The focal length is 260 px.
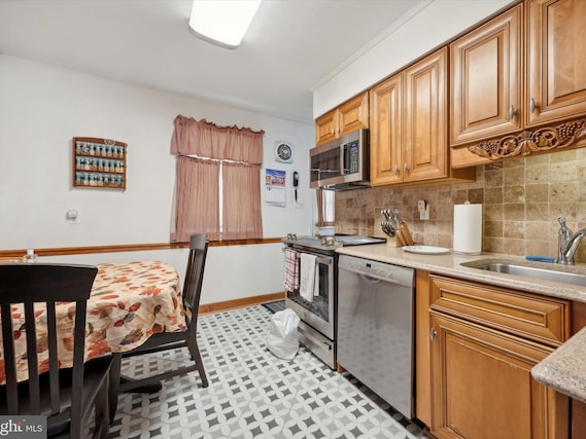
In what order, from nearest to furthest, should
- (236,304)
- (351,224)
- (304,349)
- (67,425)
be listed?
(67,425) < (304,349) < (351,224) < (236,304)

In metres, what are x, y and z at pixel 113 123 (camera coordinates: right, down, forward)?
(-1.74, -0.93, 2.66)

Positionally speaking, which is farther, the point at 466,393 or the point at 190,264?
the point at 190,264

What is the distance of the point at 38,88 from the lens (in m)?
2.40

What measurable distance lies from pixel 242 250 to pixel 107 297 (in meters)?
2.04

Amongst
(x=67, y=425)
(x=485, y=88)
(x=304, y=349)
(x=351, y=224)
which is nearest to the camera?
(x=67, y=425)

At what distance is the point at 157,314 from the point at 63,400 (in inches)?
17.2

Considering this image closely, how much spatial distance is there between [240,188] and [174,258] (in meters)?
1.06

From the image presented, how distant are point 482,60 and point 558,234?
0.99m

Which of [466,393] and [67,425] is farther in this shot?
[466,393]

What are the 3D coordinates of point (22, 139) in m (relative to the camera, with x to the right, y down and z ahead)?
(-2.28, -0.68, 2.35)

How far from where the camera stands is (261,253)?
3.40m

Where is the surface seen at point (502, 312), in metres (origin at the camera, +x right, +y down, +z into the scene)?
(0.83, 0.37, 1.02)

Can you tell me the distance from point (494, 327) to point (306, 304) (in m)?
1.43

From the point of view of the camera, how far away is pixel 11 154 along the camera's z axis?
231 cm

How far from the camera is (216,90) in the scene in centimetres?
284

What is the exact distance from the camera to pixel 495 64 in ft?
4.27

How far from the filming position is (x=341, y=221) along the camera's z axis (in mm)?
2797

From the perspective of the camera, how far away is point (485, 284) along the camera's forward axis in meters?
1.07

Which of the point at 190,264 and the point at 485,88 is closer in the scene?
the point at 485,88

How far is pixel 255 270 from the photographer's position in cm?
337

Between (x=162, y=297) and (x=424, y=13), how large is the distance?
2.24m

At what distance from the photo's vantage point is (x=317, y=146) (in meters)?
2.59
